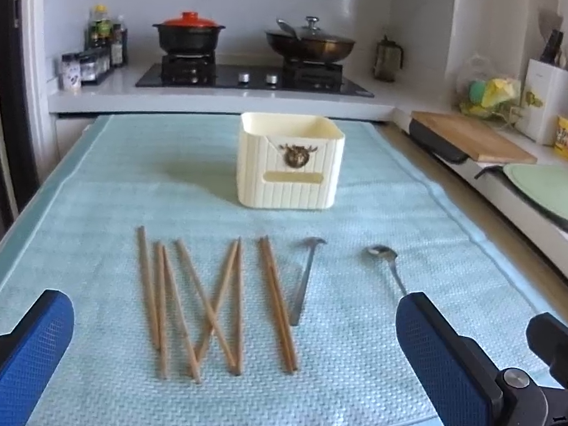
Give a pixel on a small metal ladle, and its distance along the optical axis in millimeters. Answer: x=305, y=280, 457mm
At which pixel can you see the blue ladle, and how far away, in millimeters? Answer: I can't find the blue ladle in this picture.
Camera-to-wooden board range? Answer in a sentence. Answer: Relative to the camera, the wooden board sits at a depth of 811mm.
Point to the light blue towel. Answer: x=362, y=383
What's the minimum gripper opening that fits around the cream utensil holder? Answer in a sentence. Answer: The physical width of the cream utensil holder comes out to 163mm.
